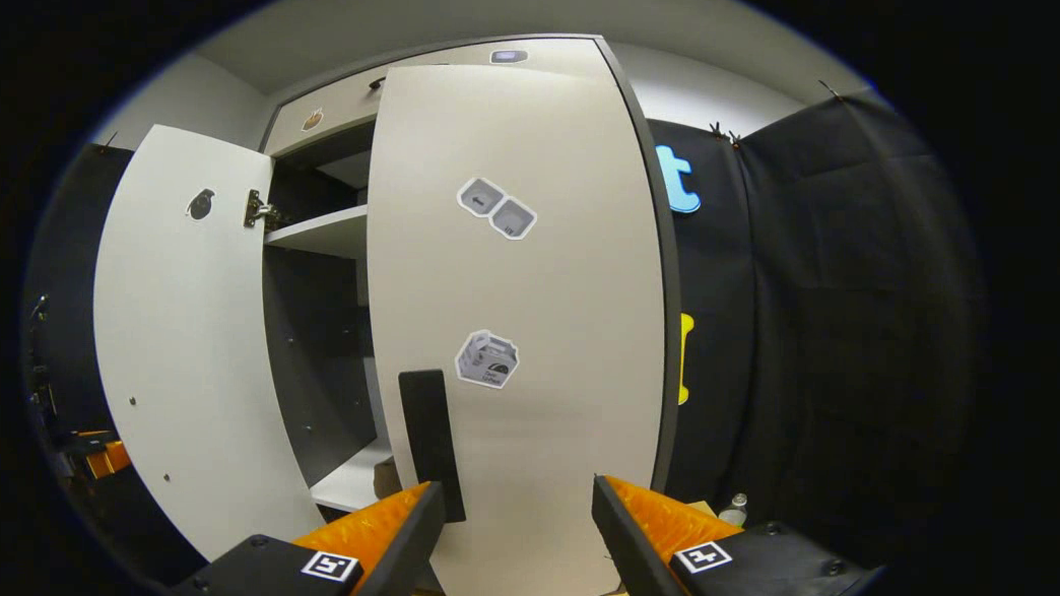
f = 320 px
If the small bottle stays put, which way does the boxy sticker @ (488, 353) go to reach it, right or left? right
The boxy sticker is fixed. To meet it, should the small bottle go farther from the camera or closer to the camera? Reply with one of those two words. closer
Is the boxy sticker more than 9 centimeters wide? No
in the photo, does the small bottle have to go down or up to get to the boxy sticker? up
